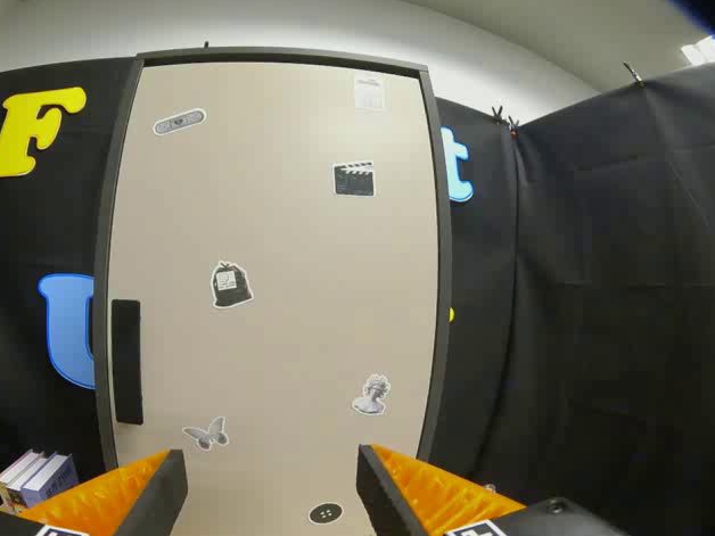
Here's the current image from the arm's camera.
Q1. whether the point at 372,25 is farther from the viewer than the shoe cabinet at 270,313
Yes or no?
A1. Yes

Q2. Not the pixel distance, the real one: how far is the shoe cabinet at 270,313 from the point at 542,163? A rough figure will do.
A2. Around 109 cm

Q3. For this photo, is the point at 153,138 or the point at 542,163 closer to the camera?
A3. The point at 153,138

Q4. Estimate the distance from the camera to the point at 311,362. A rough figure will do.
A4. Around 37 cm

